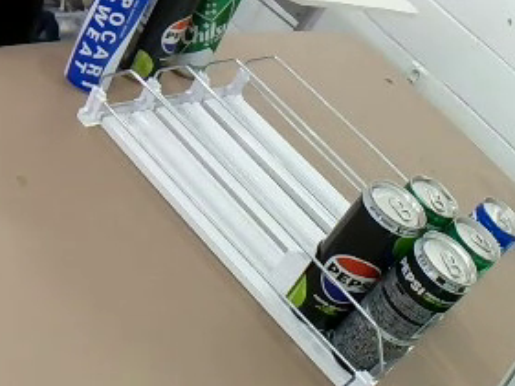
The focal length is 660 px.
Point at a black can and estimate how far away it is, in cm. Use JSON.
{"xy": [380, 227], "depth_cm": 49.7}
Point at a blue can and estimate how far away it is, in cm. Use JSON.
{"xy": [493, 214], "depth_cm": 62.0}
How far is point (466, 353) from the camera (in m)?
0.700
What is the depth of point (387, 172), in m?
0.874
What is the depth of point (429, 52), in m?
2.056
